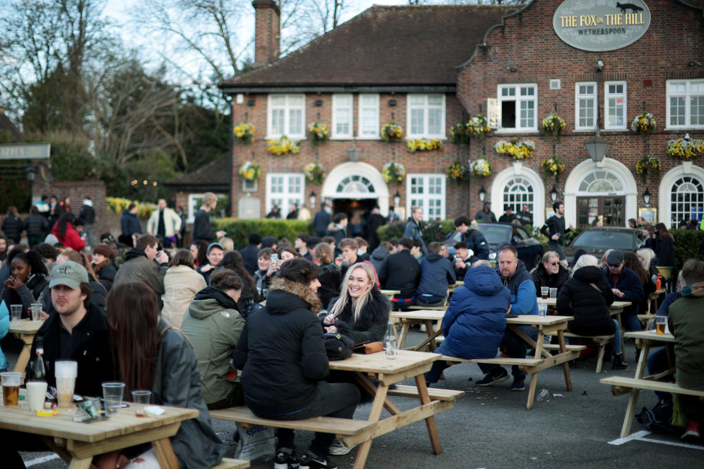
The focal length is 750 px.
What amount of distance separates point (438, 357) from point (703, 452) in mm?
2300

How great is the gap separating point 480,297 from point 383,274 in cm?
471

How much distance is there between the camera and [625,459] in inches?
236

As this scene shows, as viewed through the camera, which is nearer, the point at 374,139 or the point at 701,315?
the point at 701,315

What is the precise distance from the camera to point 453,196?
88.8 ft

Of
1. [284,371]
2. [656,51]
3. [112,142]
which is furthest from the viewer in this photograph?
[112,142]

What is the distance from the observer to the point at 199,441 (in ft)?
14.0

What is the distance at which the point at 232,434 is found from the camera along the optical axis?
22.0ft

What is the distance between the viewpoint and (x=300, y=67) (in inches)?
1106

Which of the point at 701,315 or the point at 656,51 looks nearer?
the point at 701,315

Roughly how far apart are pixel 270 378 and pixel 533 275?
7361 millimetres

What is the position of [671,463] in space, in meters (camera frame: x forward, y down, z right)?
(5.88, 1.79, 2.49)

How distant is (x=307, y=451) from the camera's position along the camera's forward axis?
5.65 metres

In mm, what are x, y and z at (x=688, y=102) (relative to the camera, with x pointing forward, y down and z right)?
(25390, -4460, 11310)

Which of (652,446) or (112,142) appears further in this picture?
(112,142)

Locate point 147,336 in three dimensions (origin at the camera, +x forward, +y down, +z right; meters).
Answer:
(4.17, 0.57, -1.13)

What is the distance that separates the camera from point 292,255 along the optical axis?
10503 millimetres

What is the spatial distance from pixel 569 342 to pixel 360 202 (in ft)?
63.2

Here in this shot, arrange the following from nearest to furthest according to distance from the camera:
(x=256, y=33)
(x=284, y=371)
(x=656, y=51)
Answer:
(x=284, y=371) → (x=656, y=51) → (x=256, y=33)

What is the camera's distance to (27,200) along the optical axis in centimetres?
3128

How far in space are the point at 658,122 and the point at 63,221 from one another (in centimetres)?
1924

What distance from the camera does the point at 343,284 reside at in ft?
22.4

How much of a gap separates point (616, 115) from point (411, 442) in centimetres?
2196
